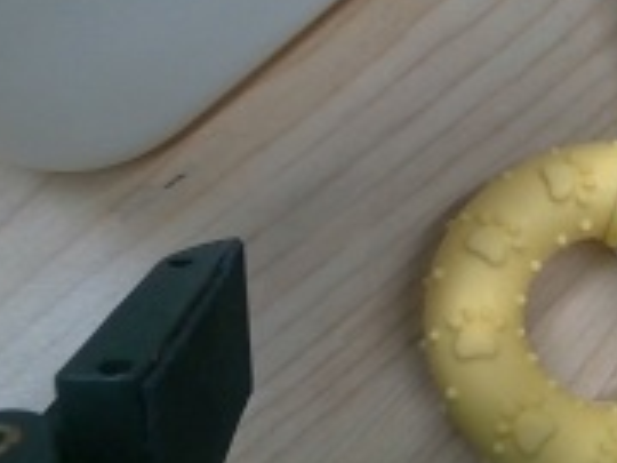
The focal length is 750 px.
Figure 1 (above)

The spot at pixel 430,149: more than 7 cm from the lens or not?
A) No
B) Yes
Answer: B
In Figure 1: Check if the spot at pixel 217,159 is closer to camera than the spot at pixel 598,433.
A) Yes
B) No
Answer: B
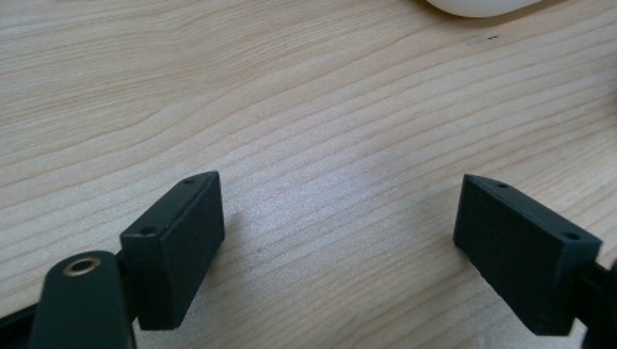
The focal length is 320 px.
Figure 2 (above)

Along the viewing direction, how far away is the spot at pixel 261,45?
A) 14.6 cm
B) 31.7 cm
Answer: A
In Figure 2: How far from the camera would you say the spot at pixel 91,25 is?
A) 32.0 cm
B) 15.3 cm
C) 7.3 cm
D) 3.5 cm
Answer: B
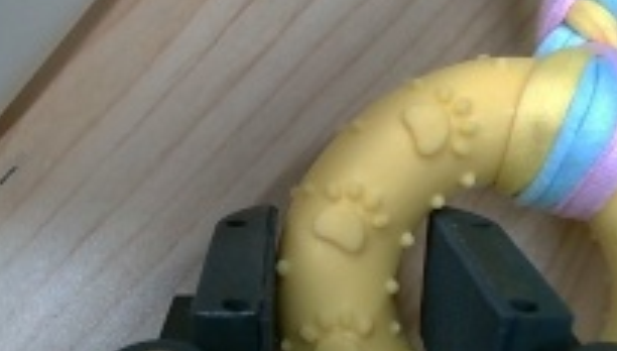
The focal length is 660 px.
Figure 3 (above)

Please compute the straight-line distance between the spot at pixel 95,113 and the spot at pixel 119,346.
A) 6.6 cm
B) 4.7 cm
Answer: B
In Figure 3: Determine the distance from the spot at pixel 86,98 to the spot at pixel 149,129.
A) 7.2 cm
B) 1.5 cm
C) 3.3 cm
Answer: B
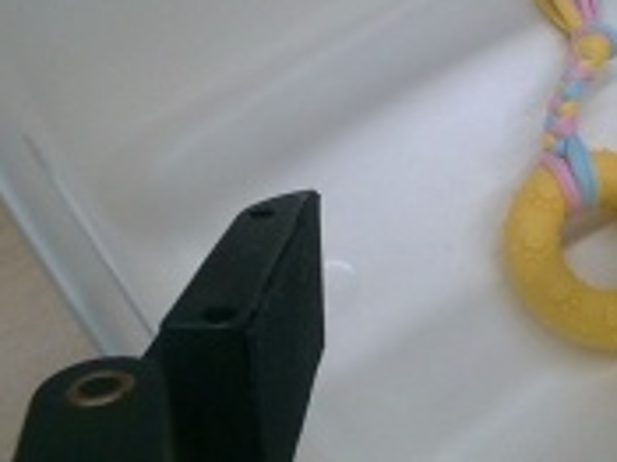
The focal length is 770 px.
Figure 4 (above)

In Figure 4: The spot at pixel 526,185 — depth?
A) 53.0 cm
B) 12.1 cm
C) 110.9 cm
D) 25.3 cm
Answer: D
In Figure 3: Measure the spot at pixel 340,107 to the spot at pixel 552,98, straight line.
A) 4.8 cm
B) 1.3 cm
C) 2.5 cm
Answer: A
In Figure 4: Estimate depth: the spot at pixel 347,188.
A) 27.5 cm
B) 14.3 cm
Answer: A
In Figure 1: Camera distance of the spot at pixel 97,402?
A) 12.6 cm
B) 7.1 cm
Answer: B
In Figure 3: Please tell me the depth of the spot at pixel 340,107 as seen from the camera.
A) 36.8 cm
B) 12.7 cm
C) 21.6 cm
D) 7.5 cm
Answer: B
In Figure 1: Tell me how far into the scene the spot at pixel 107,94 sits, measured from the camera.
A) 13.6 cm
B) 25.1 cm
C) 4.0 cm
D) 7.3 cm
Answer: A
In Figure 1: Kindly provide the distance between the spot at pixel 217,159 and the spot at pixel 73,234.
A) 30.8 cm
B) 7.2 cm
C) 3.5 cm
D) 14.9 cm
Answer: C
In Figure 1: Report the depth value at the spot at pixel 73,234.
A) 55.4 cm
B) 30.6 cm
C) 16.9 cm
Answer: C
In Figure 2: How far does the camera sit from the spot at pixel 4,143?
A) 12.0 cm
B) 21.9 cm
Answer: A
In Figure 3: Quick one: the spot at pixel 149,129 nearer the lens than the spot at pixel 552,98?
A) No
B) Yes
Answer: A
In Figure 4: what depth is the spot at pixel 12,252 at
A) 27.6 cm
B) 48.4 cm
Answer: A
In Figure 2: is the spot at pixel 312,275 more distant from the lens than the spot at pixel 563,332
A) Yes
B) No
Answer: A
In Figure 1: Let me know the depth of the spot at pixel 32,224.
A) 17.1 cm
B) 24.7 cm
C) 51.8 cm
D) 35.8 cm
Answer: A
